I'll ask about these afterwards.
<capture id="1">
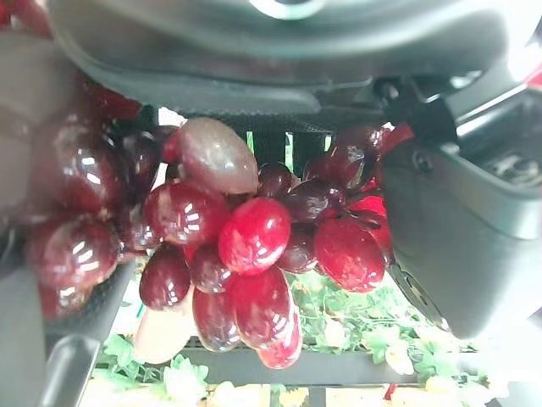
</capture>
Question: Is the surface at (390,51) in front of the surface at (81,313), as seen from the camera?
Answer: Yes

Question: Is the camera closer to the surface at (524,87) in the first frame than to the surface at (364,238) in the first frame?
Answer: Yes

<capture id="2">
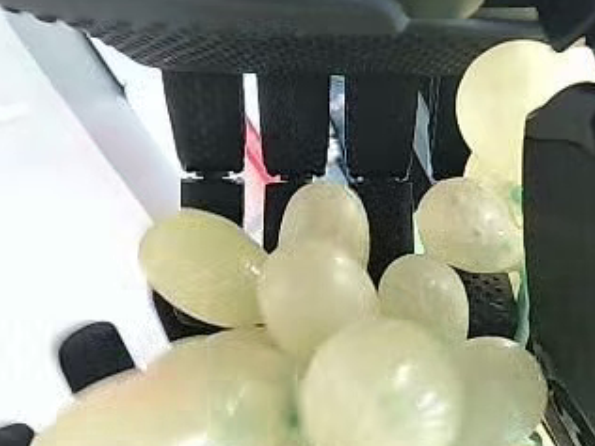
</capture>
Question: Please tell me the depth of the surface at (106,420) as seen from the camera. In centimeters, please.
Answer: 8.1 cm

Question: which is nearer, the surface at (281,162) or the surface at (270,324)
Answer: The surface at (270,324)

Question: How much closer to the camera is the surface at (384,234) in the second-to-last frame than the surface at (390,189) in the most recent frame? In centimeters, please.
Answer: 6.4 cm

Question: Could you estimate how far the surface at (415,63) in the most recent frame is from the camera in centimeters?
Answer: 9.1 cm

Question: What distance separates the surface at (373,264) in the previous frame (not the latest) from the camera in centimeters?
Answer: 8.0 cm

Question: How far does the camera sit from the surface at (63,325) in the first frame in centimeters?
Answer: 8.4 cm

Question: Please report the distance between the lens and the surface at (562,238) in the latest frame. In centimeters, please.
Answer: 6.8 cm

